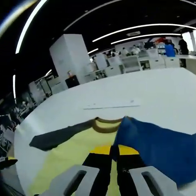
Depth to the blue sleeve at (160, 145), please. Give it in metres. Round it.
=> 0.13
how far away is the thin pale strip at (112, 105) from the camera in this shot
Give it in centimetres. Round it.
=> 39
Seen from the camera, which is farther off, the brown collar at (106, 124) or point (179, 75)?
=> point (179, 75)
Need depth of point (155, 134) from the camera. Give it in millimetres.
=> 164
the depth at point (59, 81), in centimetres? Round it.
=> 326
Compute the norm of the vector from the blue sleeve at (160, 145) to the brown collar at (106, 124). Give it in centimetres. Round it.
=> 18
